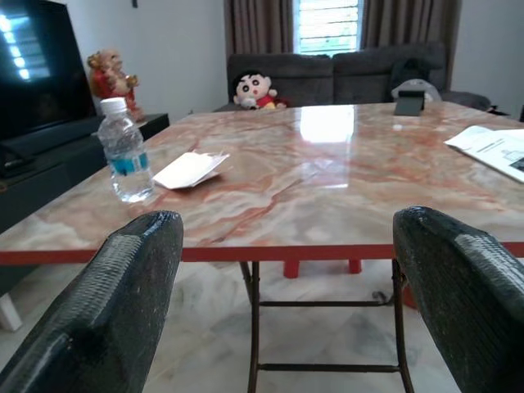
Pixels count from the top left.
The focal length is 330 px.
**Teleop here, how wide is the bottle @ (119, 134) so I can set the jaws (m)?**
0.048 m

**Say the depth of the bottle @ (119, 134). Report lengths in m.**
0.420 m

